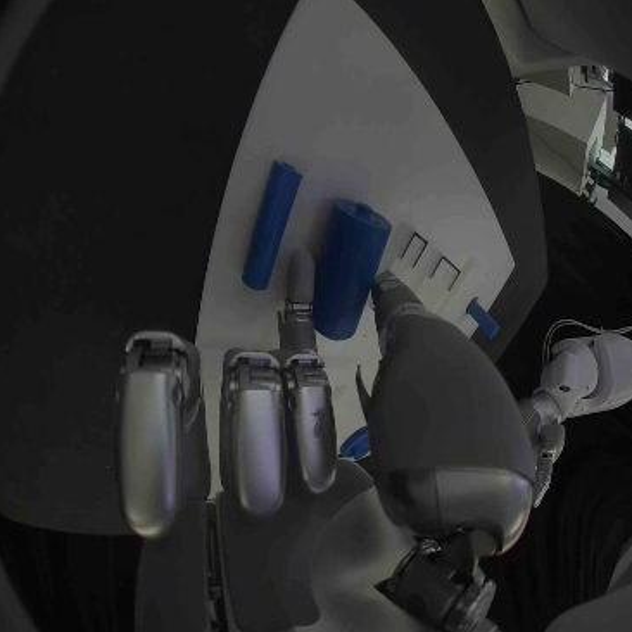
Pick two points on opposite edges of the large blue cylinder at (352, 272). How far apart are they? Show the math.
True span ≈ 3.0 cm
Edges: (318, 263), (373, 278)
Span in the image = √((373 − 318)² + (278 − 263)²) = 57 px
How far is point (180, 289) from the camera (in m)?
0.11
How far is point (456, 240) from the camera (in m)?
0.20
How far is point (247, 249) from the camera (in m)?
0.11
